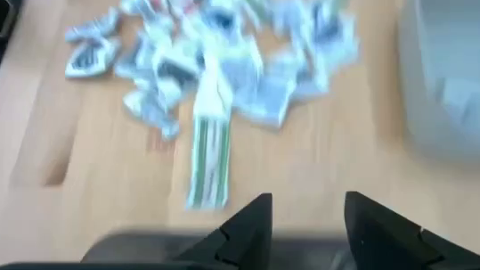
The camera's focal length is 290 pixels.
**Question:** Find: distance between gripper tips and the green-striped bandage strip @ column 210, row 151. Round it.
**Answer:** 0.17 m.

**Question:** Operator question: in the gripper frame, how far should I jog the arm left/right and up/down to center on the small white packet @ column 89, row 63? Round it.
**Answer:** 0.20 m to the left, then 0.04 m up.

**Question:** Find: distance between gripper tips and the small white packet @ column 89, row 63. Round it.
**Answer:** 0.29 m.

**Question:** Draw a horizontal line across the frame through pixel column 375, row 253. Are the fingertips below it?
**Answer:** No.

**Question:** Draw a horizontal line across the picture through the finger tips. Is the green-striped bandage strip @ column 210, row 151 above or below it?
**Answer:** Above.

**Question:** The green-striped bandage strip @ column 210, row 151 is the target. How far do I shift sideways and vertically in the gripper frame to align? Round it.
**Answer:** 0.07 m to the left, then 0.03 m down.

